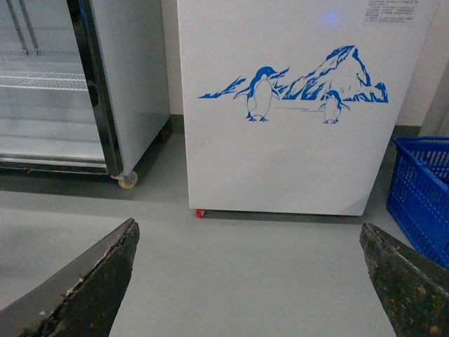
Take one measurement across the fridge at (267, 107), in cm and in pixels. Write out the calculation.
Real span ≈ 49.4 cm
Endpoints: (184, 107), (400, 107)
Span in the image = 400 − 184 = 216 px
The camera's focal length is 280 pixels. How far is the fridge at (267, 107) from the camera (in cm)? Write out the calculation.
Depth = focal length × real span / span in the image = 280 × 49.4 / 216 = 64.0 cm
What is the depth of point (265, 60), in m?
0.59
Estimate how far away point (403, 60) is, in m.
0.58
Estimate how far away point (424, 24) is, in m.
0.54
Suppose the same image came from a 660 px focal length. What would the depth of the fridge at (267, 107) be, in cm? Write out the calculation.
Depth = focal length × real span / span in the image = 660 × 49.4 / 216 = 150.9 cm
